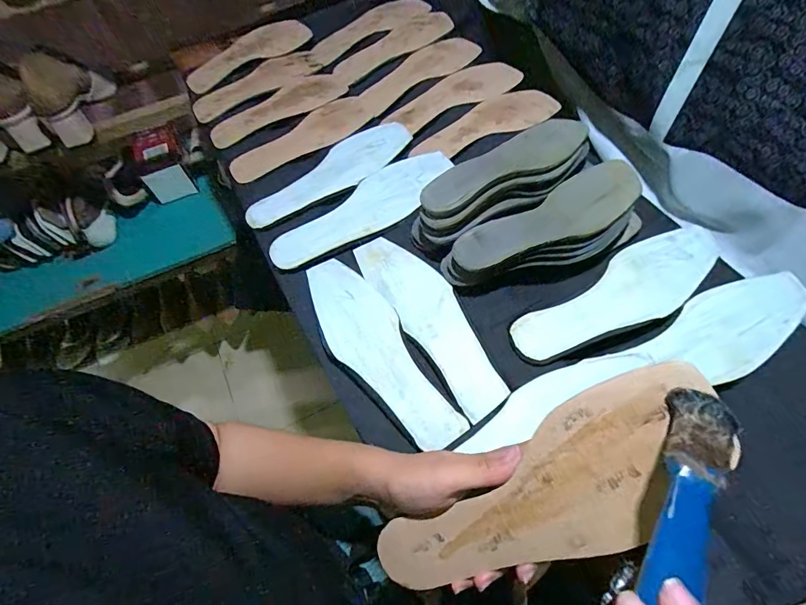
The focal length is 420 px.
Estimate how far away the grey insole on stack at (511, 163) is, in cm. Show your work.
Edges: (422, 207), (585, 126)
Real span ~ 22.4 cm
Apparent span = sqrt((585 - 422)**2 + (207 - 126)**2) = 182 px
Depth = focal length * real span / apparent span = 420 * 22.4 / 182 = 51.7 cm
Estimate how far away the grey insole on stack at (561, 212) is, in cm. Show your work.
Edges: (464, 270), (639, 178)
Real span ~ 23.1 cm
Apparent span = sqrt((639 - 464)**2 + (270 - 178)**2) = 198 px
Depth = focal length * real span / apparent span = 420 * 23.1 / 198 = 49.0 cm
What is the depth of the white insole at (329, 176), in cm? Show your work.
Edges: (251, 226), (404, 126)
Real span ~ 26.3 cm
Apparent span = sqrt((404 - 251)**2 + (226 - 126)**2) = 183 px
Depth = focal length * real span / apparent span = 420 * 26.3 / 183 = 60.4 cm
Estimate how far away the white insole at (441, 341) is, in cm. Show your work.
Edges: (375, 239), (499, 405)
Real span ~ 24.1 cm
Apparent span = sqrt((499 - 375)**2 + (405 - 239)**2) = 207 px
Depth = focal length * real span / apparent span = 420 * 24.1 / 207 = 48.9 cm
